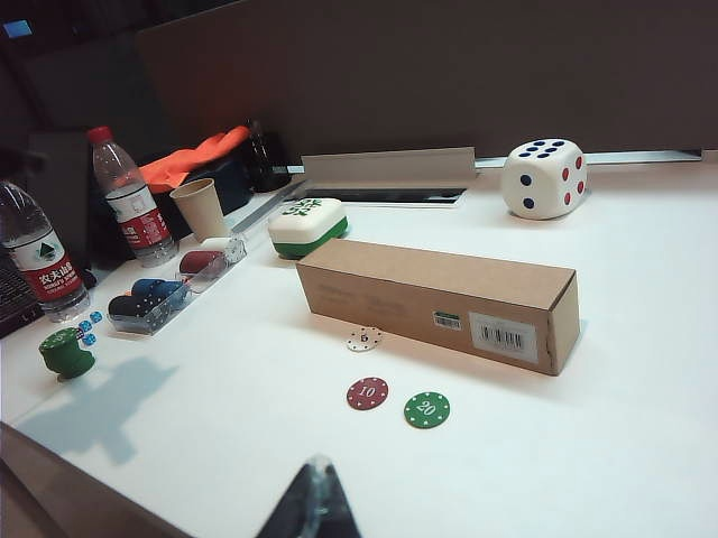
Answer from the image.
Q: Range to the rectangular box at pixel (443, 298)? Use cm. Number only.
A: 45.9
Q: Work out how far the dark red chip at pixel (367, 392) is from the camera's viewpoint. Use cm. Number only.
A: 46.2
Q: What is the distance between the rectangular box at pixel (443, 298) and the white chip at pixel (365, 337), measured point to point? Use cm. Number only.
A: 11.3
Q: How far does the camera sit from the white chip at pixel (365, 337)? Use cm. Number only.
A: 53.4
